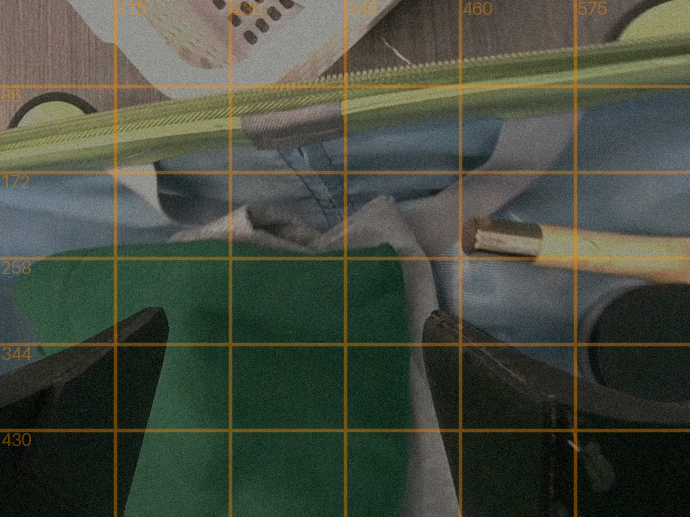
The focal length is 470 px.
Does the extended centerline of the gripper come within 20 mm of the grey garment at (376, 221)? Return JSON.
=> {"result": false}
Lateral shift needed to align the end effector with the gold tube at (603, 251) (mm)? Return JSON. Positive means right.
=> {"right_mm": 134}
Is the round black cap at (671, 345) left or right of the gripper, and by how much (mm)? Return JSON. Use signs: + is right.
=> {"right_mm": 160}
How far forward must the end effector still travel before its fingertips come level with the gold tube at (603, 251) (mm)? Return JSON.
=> {"result_mm": 50}
